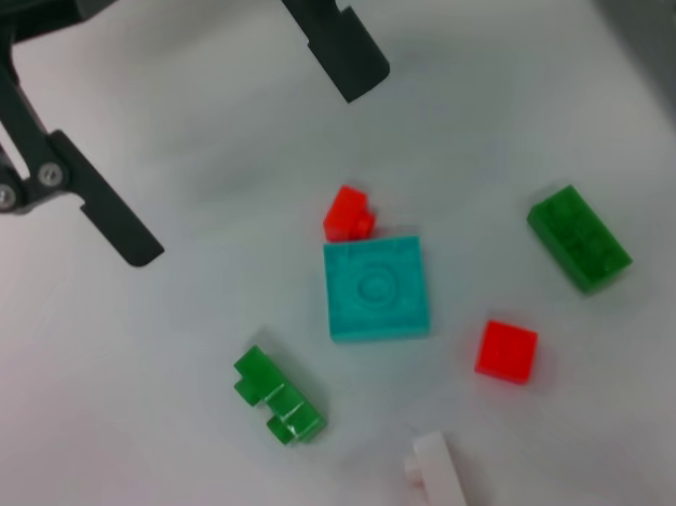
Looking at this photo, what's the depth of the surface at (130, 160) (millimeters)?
About 240 millimeters.
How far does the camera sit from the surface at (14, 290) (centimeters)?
About 22.6 centimeters.
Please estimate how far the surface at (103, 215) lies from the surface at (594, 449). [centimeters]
About 15.3 centimeters.
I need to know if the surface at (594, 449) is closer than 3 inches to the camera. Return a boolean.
False
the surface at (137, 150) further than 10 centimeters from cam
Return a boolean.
True
